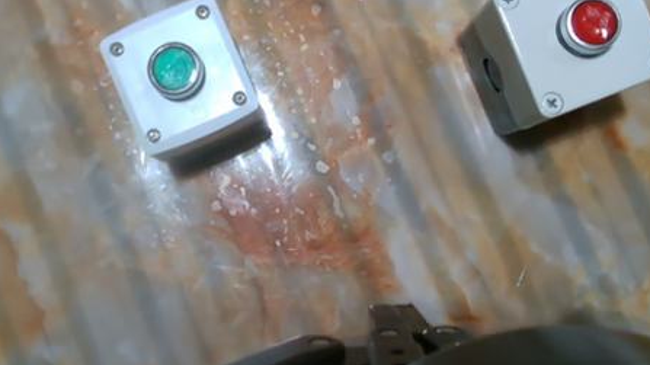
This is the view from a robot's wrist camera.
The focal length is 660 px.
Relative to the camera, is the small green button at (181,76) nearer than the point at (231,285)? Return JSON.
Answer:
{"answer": true}
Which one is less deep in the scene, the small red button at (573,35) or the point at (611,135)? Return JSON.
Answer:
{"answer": "small red button at (573,35)"}
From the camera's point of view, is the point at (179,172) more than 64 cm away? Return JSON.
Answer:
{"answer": false}
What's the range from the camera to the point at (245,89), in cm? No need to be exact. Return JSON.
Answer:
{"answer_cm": 36}
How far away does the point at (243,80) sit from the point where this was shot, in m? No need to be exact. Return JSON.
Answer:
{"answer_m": 0.36}
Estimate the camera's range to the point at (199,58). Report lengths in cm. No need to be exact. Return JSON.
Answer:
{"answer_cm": 36}
